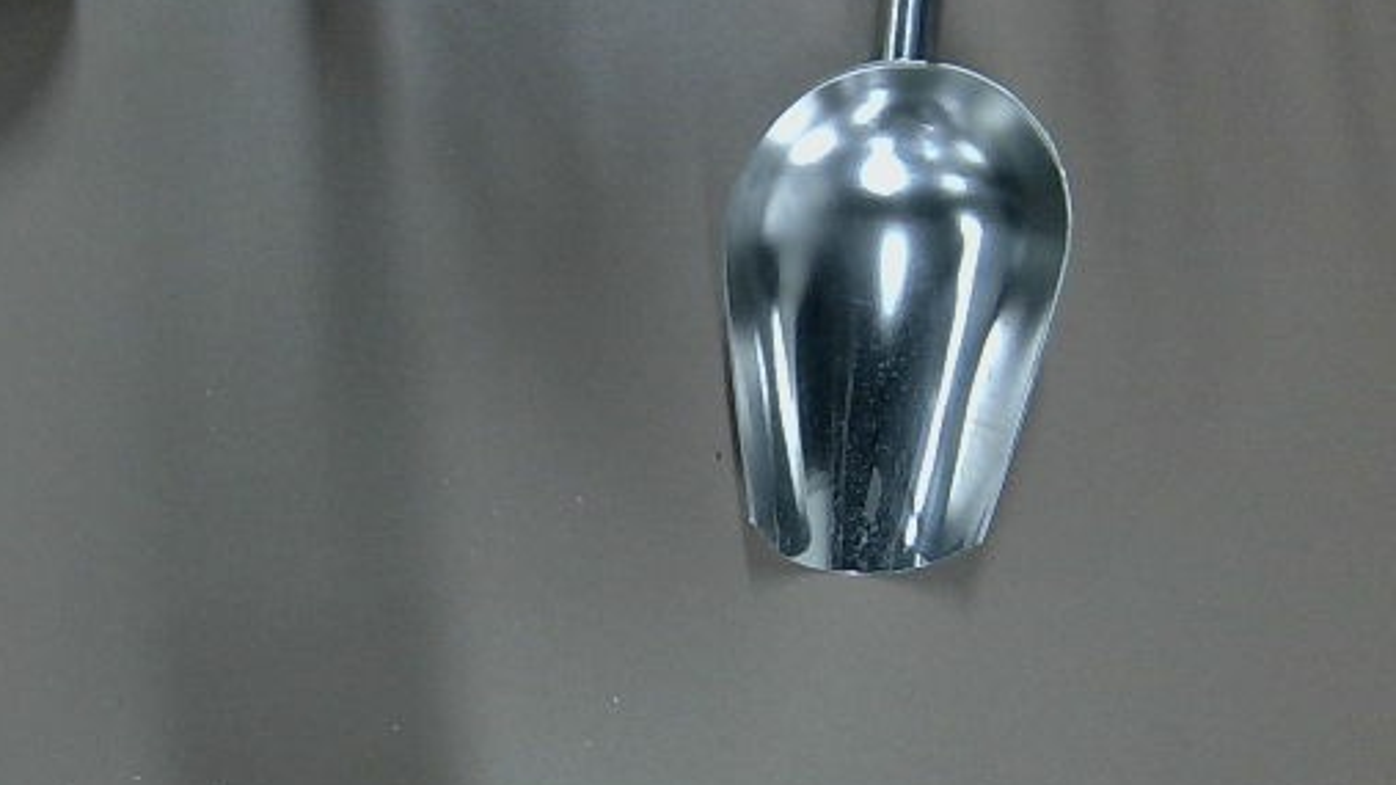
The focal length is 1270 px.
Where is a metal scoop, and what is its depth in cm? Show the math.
Location: (896, 232)
Edge pixels: (731, 207), (1069, 219)
Apparent size = sqrt((1069 - 731)^2 + (219 - 207)^2) = 338 px
Physical size ≈ 9.4 cm
Distance from the camera = focal length * physical size / apparent size = 1270 * 9.4 / 338 = 35.3 cm
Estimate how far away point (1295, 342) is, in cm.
38.7
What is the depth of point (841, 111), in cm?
36.1
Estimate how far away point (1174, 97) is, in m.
0.392
